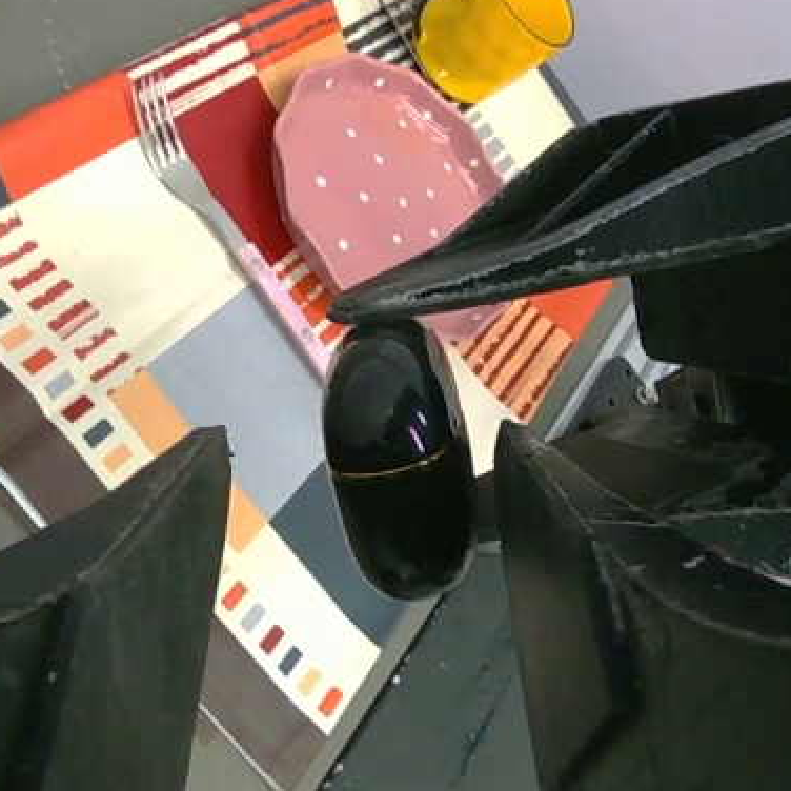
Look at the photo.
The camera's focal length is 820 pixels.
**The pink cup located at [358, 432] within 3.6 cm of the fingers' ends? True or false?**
I don't see any pink cup in this image.

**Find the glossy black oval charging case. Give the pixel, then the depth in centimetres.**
[396, 453], 12.9 cm

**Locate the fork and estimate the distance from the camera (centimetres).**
[186, 181], 43.9 cm

